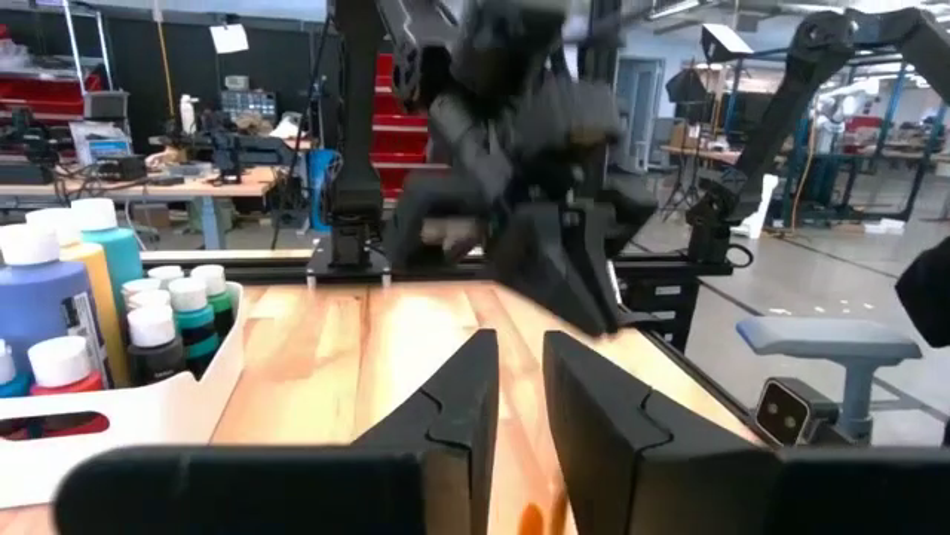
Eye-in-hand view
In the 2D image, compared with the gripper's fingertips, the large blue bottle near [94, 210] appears higher.
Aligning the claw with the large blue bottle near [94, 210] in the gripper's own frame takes 33 cm to the left and 3 cm down.
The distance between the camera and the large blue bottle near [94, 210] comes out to 39 cm.
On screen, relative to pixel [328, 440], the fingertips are higher.
